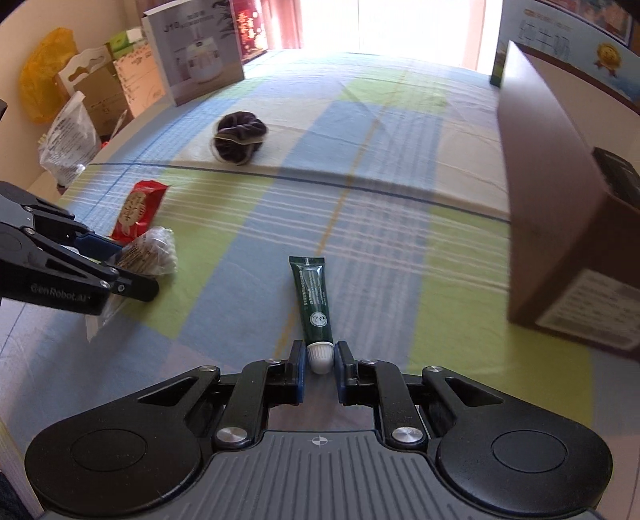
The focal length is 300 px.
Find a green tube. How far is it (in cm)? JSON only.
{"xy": [307, 269], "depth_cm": 18.8}
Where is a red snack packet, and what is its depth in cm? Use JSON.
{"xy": [139, 210], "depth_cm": 22.4}
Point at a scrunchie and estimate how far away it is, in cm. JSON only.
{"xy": [239, 138], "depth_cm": 25.0}
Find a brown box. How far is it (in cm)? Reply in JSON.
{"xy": [574, 235], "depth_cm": 10.0}
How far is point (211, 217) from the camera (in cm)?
24.2
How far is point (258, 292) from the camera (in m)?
0.196
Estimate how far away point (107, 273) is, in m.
0.148
